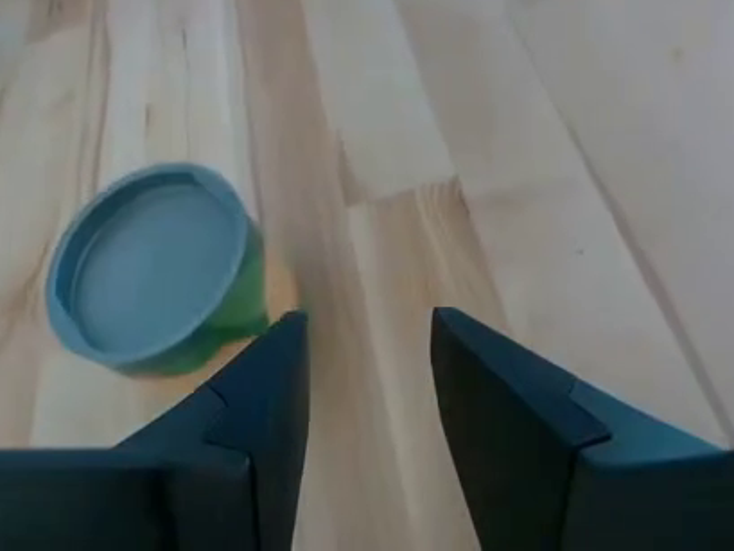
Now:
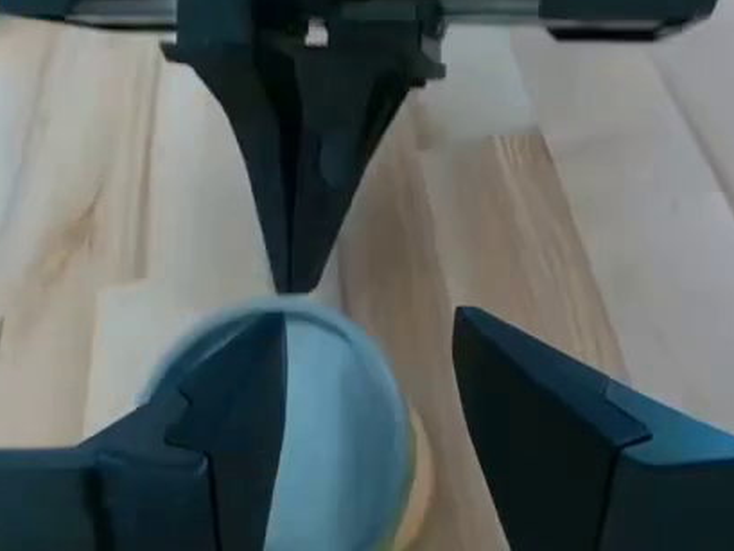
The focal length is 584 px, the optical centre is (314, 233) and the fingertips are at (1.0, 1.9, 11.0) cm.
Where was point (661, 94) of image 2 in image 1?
[567, 145]
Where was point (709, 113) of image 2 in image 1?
[610, 164]
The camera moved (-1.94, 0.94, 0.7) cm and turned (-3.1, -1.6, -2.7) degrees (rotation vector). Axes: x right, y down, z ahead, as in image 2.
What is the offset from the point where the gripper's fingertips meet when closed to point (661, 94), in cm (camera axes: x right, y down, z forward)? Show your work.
In image 1: (567, 145)
Lens distortion: small
With the camera's turn undone = (567, 145) rotated by (3.1, 1.6, 2.7) degrees = (594, 124)
Parallax in x = 594 - 661 = -67 px
Pixels from centre = 594 - 314 = 280 px
Depth = (focal length * move right - pixels from centre * move ahead) / parallax = (584 * (-1.94) - 280 * 0.7) / (-67) = (-1132.96 - 196) / (-67) = -1328.96 / (-67) = 19.8 cm
Right of the camera: about 11.9 cm
Down from the camera: about -4.8 cm
Offset = (right, down, depth) - fingertips = (11.9, -4.8, 19.8) - (1.0, 1.9, 11.0) = (10.9, -6.7, 8.8) cm
Is that point where the fingertips would close? no
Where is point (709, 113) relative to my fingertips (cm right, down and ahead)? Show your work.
In image 1: (610, 164)
Lens distortion: small
With the camera's turn undone = (610, 164) rotated by (3.1, 1.6, 2.7) degrees = (637, 145)
Parallax in x = 637 - 709 = -72 px
Pixels from centre = 637 - 314 = 323 px
Depth = (focal length * move right - pixels from centre * move ahead) / parallax = (584 * (-1.94) - 323 * 0.7) / (-72) = (-1132.96 - 226.1) / (-72) = -1359.06 / (-72) = 18.9 cm
Right of the camera: about 13.0 cm
Down from the camera: about -3.9 cm
Offset = (right, down, depth) - fingertips = (13.0, -3.9, 18.9) - (1.0, 1.9, 11.0) = (12.0, -5.8, 7.9) cm
Is that point where the fingertips would close? no
